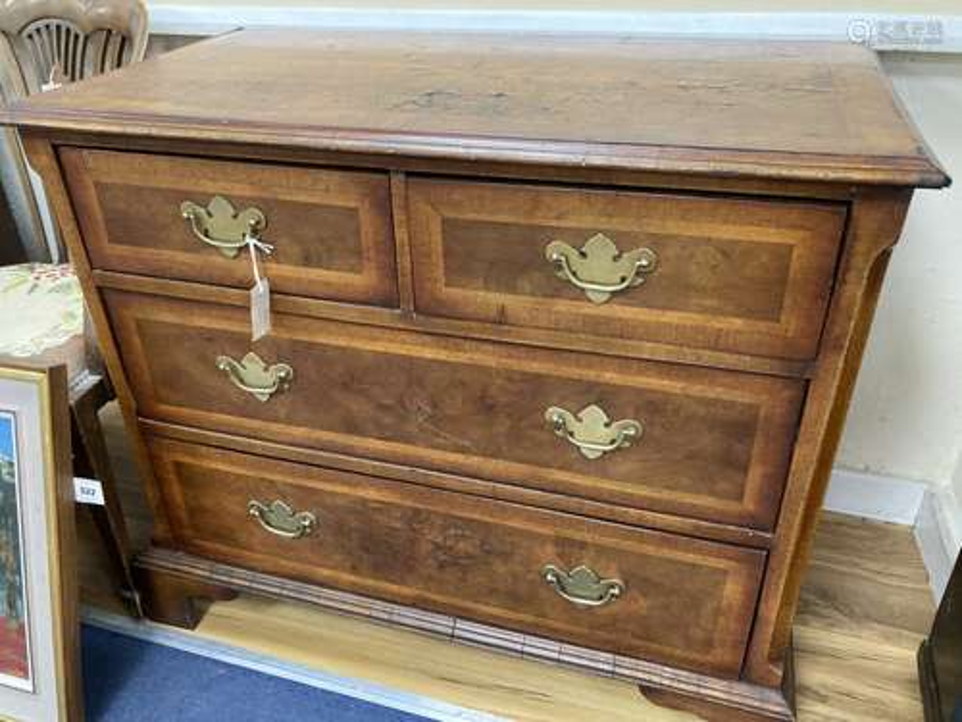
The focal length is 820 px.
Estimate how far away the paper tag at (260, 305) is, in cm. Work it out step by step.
Edge pixels: (258, 279), (262, 338)
Physical size ≈ 6.8 cm
Size in the image = √((262 - 258)² + (338 - 279)²) = 59 px
Distance from the camera = focal length × physical size / size in the image = 820 × 6.8 / 59 = 94.5 cm
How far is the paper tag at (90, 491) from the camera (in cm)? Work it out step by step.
Edge pixels: (73, 491), (103, 491)
Physical size ≈ 4.3 cm
Size in the image = 103 - 73 = 30 px
Distance from the camera = focal length × physical size / size in the image = 820 × 4.3 / 30 = 117.5 cm
